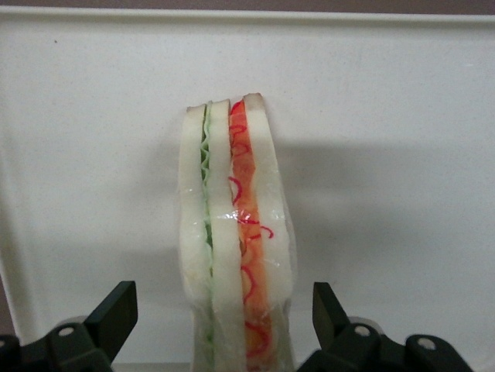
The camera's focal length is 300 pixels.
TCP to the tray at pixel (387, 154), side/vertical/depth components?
To bring the fingertips to the tray at pixel (387, 154), the gripper must move 0.101 meters right, 0.069 meters up and 0.040 meters forward.
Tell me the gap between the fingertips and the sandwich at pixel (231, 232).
The straight-line distance between the gripper tips and the sandwich at pixel (231, 232) is 0.047 meters.
